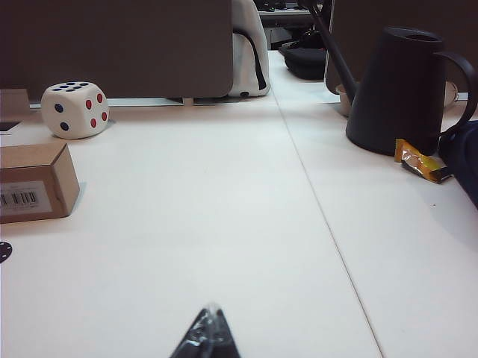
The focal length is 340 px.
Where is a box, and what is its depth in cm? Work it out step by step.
Location: (39, 182)
Endpoints: (35, 145), (40, 219)
Size in pixels = sqrt((40 - 35)**2 + (219 - 145)**2) = 74 px
True size ~ 8.7 cm
Distance from the camera = focal length * true size / size in pixels = 340 * 8.7 / 74 = 40.0 cm
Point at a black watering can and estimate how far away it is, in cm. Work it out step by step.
Location: (397, 102)
Endpoints: (361, 147), (395, 26)
Size in pixels = sqrt((395 - 361)**2 + (147 - 26)**2) = 126 px
True size ~ 18.8 cm
Distance from the camera = focal length * true size / size in pixels = 340 * 18.8 / 126 = 50.7 cm
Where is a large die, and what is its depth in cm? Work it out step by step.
Location: (75, 110)
Endpoints: (75, 81), (75, 138)
Size in pixels = 138 - 81 = 57 px
True size ~ 10.4 cm
Distance from the camera = focal length * true size / size in pixels = 340 * 10.4 / 57 = 62.0 cm
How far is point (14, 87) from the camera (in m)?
0.720
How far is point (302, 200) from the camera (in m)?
0.424
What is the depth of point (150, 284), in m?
0.304
